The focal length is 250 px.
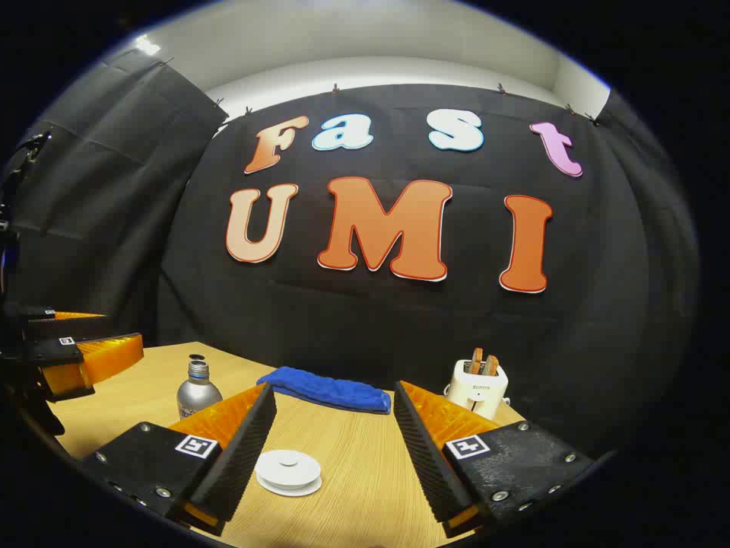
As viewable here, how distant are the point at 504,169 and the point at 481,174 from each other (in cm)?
8.6

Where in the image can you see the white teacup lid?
[288,469]

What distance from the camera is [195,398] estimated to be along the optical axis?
0.607 feet

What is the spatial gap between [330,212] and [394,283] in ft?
0.97

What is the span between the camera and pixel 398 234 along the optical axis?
62.2 centimetres

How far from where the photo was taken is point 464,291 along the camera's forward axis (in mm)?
578

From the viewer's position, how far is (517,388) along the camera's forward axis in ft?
1.74

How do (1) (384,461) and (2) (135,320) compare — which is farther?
(2) (135,320)

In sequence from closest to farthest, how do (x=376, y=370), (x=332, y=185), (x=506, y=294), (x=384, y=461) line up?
(x=384, y=461)
(x=506, y=294)
(x=376, y=370)
(x=332, y=185)

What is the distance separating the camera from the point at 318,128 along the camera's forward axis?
2.520 ft

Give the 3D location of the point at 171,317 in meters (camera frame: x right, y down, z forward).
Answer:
(-0.828, 0.209, 0.787)

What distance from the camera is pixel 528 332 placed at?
531 millimetres

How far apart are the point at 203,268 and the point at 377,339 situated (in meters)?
0.71

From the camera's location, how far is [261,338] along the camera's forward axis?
27.75 inches

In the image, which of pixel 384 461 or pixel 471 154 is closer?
pixel 384 461

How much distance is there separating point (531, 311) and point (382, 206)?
0.52 meters

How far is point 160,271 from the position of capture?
2.644 feet

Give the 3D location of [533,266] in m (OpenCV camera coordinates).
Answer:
(0.447, -0.027, 0.527)
